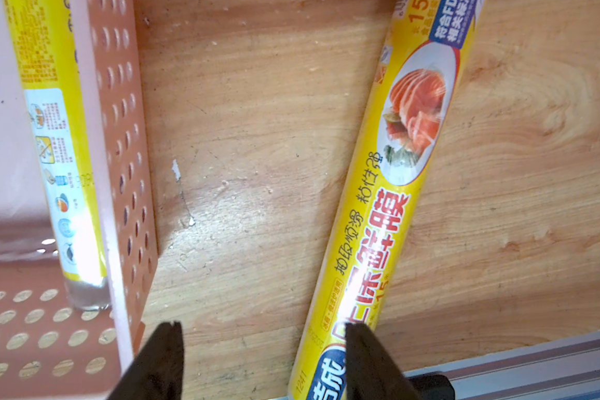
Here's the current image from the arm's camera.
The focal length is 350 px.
Operator: Relative to my gripper, is the yellow roll at (404,144) on the left or the right?
Robot: right
Operator: how far do the fingers have to go forward to get to the yellow roll at (404,144)
Measure in inches. Leave out the unit.
Robot: 3.9
Operator: Determine, in the wrist camera frame, whether the TCP must shift up or down to point straight at the yellow roll at (404,144).
Robot: up
